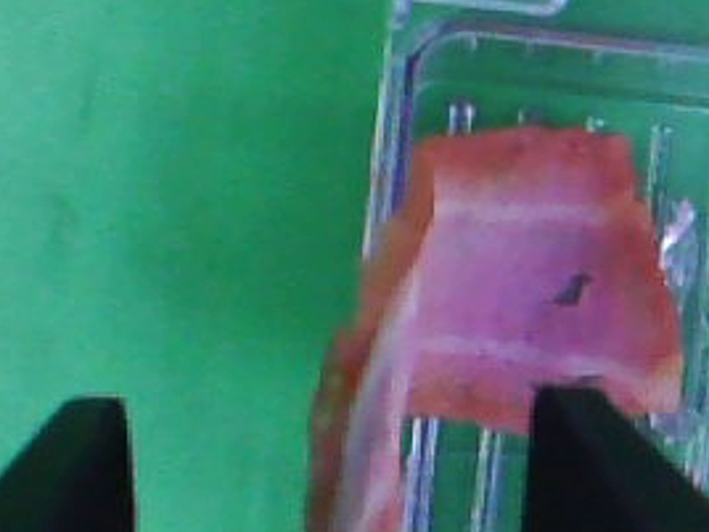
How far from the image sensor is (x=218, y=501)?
0.212m

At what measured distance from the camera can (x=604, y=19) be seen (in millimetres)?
207

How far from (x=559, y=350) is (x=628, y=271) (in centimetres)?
1.7

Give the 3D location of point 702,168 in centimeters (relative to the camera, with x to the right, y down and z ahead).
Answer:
(5.6, -1.6, 21.2)

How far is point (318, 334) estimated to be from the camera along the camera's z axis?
0.689 feet

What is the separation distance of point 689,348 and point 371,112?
64 mm

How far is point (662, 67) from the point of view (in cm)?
20.8

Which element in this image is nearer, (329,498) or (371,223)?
(329,498)

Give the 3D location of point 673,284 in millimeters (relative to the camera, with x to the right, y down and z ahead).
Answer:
(51, 3, 214)

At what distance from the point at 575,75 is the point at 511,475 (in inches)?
2.56

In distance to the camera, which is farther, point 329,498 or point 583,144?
point 583,144

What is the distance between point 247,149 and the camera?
0.674ft

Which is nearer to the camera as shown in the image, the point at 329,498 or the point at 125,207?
the point at 329,498

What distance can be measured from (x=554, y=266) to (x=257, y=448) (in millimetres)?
55

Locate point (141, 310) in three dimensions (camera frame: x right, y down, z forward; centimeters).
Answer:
(-3.4, 0.7, 20.7)

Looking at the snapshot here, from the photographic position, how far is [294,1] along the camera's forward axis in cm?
20.3

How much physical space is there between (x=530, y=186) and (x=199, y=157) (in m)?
0.052

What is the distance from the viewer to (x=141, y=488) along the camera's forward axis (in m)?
0.211

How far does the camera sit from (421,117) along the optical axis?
8.12 inches

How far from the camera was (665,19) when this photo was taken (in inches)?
8.16

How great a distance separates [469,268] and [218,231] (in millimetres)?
40
